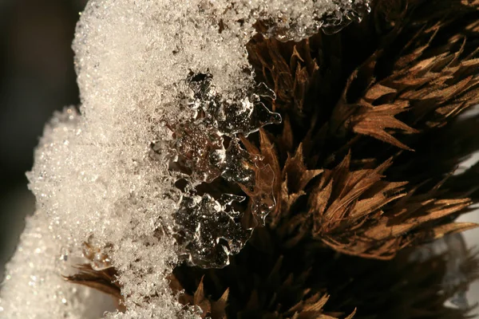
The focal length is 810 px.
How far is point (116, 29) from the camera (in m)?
0.065
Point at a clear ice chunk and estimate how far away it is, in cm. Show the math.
Position in the image: (223, 166)
Opposite edges: (212, 76), (212, 266)
Apparent span = 266 − 76 = 190 px
Actual span ≈ 1.5 cm
Depth = focal length × actual span ÷ apparent span = 810 × 1.5 ÷ 190 = 6.4 cm
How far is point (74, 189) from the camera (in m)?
0.066
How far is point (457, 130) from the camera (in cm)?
6.8
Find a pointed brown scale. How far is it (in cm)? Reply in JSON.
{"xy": [97, 280], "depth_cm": 6.6}
